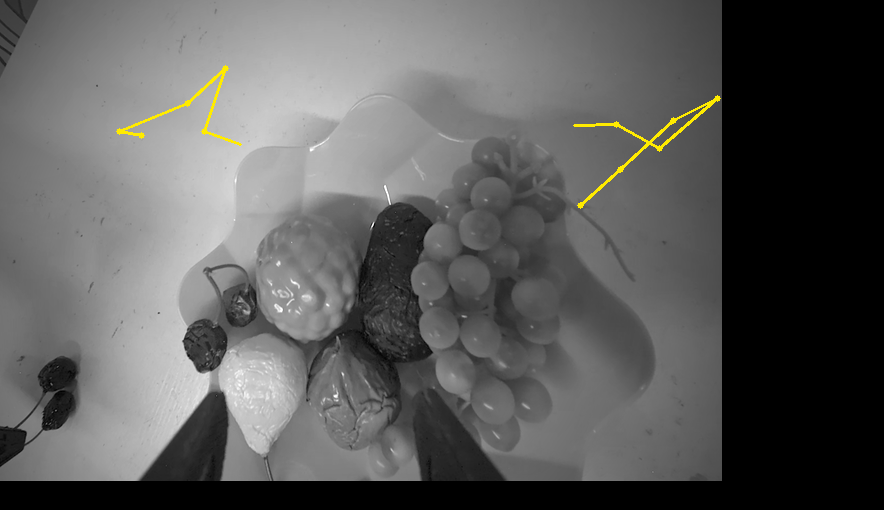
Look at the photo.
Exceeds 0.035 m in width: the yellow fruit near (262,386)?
Yes.
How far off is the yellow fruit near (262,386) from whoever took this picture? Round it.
About 0.20 m.
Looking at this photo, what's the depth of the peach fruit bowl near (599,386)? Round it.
About 0.16 m.
